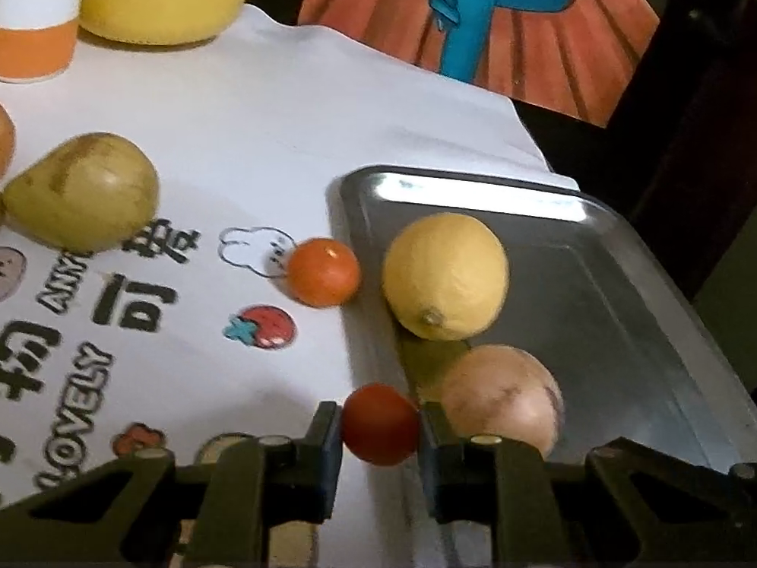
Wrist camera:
1. When shrinking the frame from the right edge only, which survives the crop longest, the red fruit at pixel (x=380, y=423) or the pear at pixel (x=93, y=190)?
the pear
2. If a laser dot intended for the lemon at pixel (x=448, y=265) fell on the pear, would the dot be off to the right or left of where it should be?
left
3. If you read the image row by row starting at the top edge, which of the lemon or the red fruit at pixel (x=380, y=423) comes up first?
the lemon
